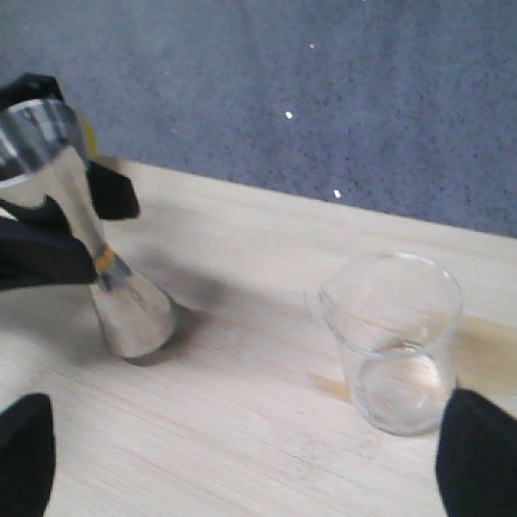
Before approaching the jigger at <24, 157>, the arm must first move 3.5 in to the left and 1.3 in up.
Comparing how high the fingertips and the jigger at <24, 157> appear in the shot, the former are lower.
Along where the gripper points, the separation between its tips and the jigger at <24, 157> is 5.2 in.
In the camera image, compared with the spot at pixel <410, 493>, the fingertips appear higher.
